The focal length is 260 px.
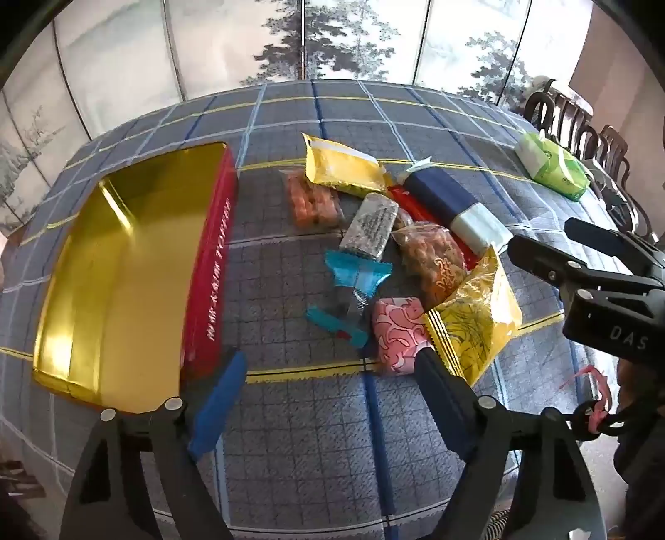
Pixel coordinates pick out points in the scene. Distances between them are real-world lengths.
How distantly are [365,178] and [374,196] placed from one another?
1.79 inches

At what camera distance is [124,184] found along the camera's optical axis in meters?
0.205

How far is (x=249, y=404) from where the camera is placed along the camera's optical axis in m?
0.143

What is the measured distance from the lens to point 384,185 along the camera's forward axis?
0.230 meters

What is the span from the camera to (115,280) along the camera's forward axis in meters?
0.180

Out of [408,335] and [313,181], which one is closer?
[408,335]

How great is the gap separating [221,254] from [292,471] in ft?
0.519

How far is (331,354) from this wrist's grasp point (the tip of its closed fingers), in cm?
3.4

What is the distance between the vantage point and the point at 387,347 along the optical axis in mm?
144

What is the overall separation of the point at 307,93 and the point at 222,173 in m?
0.331

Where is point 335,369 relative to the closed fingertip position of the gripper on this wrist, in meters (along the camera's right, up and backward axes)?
(0.003, -0.021, -0.027)

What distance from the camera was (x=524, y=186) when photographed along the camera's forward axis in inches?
10.99

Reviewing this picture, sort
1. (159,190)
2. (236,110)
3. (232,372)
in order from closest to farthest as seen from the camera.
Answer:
(232,372) → (159,190) → (236,110)

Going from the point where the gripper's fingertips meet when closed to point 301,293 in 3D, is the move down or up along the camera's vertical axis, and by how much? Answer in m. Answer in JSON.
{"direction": "up", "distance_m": 0.026}

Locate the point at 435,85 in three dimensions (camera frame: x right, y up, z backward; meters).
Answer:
(0.473, 0.896, -0.839)

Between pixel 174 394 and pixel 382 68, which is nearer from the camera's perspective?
pixel 174 394

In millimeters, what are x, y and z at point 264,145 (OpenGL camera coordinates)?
(-84, 171, -279)

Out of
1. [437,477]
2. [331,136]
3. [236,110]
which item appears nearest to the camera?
[437,477]

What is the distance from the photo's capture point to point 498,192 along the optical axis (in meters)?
0.260

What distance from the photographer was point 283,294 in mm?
182

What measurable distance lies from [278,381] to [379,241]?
11.3 cm

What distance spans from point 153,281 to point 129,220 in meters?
0.104

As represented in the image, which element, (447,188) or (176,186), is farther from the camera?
(176,186)

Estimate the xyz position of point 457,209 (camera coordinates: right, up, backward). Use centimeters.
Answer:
(10.8, 6.3, -19.5)

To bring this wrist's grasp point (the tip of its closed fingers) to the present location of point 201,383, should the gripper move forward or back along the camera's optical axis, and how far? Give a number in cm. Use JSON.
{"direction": "back", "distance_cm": 5.2}

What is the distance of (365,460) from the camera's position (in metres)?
0.126

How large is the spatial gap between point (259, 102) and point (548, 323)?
0.518 meters
